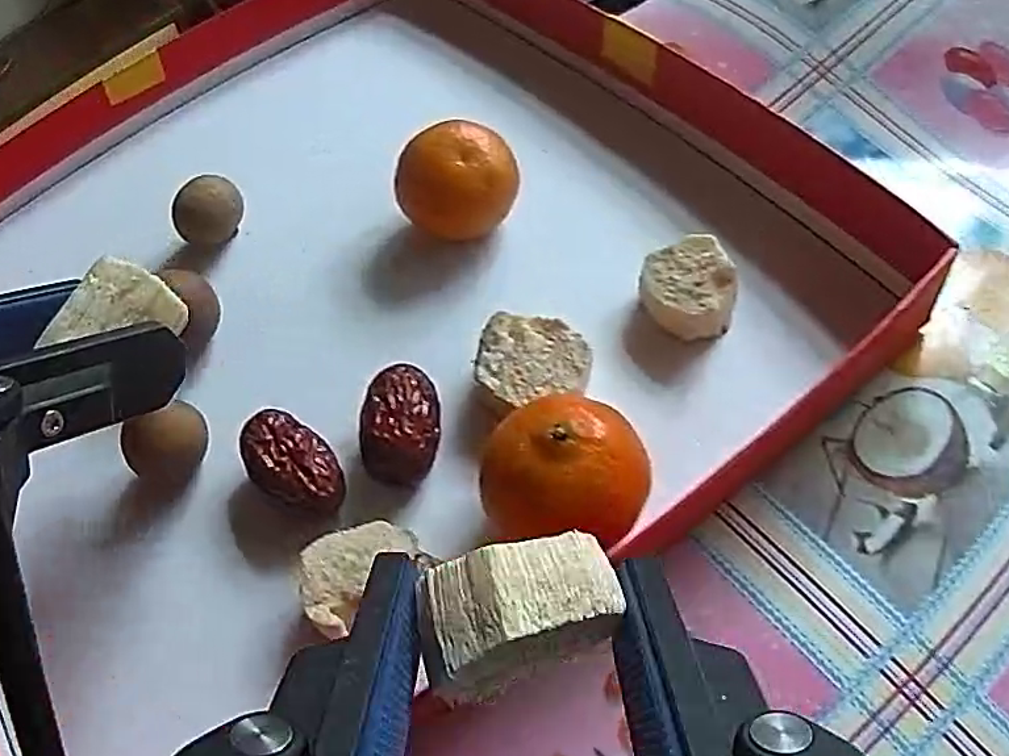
> How long is the brown fruit located at <397, 425> in actual size, in mm? Leave out the unit.
28
> I'd like the distance from the camera to the brown fruit located at <397, 425>. (Unit: mm) Leave out the unit.
177
> Teleop here, how wide is the brown fruit located at <397, 425> so I can set the jaws, in mm? Leave out the unit.
18
